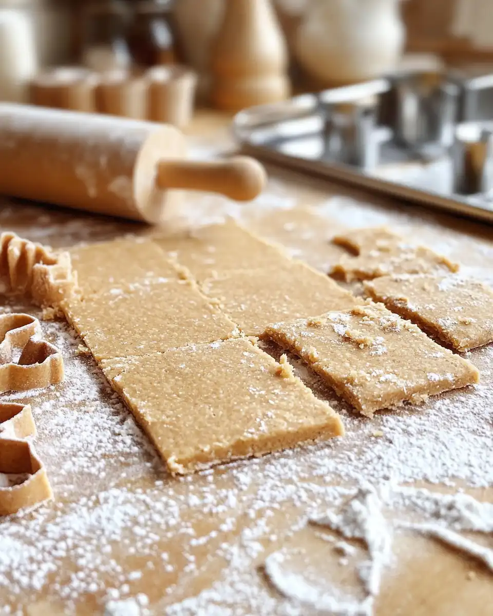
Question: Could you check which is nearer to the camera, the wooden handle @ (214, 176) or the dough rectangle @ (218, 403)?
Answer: dough rectangle

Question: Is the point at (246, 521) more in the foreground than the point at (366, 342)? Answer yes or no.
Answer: Yes.

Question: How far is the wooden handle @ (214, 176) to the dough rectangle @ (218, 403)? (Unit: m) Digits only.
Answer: 0.199

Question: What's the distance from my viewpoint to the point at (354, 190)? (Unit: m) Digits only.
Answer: 0.729

